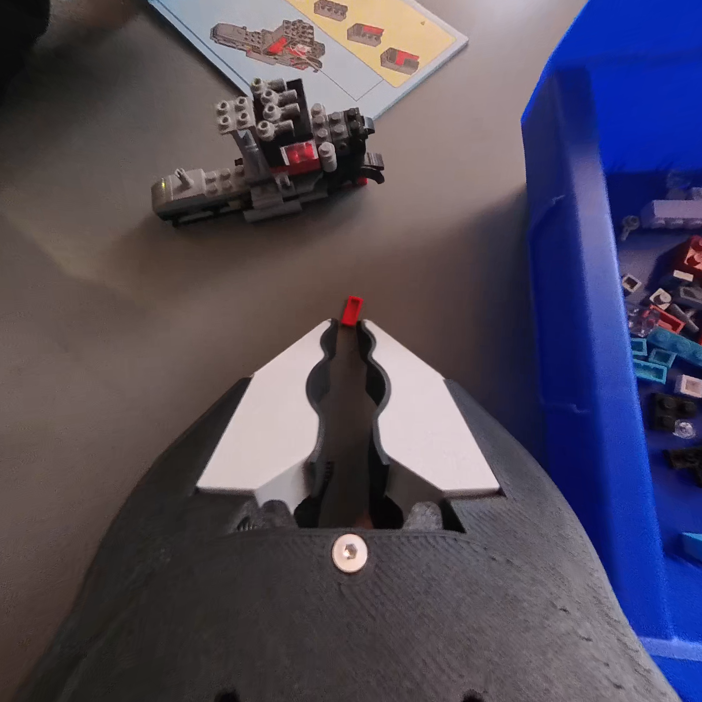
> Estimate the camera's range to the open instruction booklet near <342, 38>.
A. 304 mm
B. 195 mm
B. 195 mm
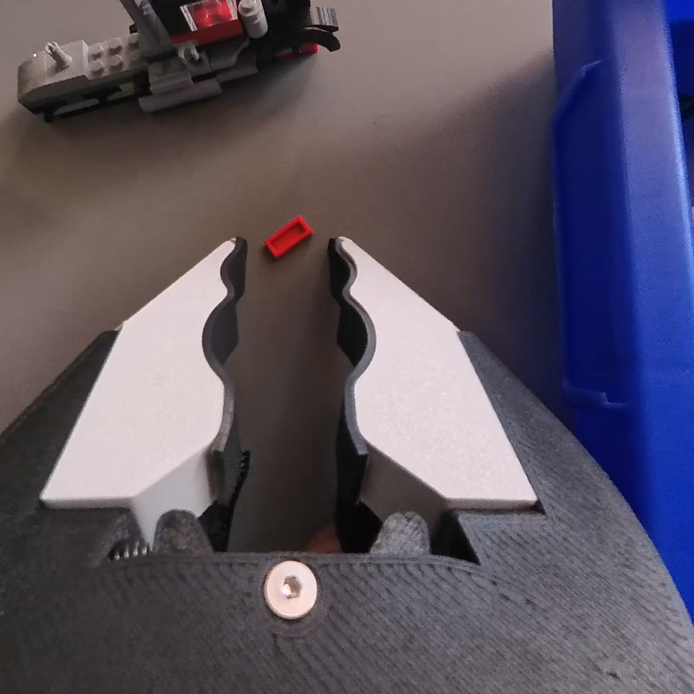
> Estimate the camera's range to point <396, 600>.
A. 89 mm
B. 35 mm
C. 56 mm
C. 56 mm
